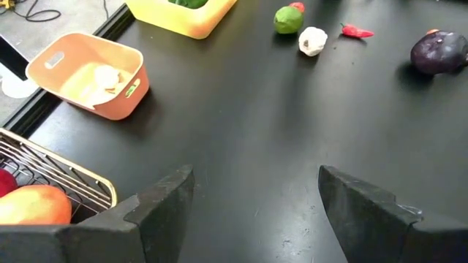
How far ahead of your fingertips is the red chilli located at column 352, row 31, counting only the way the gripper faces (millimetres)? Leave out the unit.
363
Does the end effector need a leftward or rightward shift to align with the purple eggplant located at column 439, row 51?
right
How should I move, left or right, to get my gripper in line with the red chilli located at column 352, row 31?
right
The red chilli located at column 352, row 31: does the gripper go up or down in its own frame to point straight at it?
up
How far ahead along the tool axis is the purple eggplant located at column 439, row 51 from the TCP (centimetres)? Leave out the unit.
27.4
